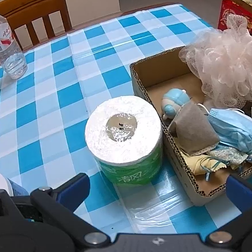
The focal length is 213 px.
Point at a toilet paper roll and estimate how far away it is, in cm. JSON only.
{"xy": [123, 136], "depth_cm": 25.0}
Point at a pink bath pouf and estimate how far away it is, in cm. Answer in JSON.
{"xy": [232, 68], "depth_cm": 30.5}
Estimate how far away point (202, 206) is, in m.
0.292
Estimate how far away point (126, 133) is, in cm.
25.2
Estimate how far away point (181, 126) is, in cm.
30.2
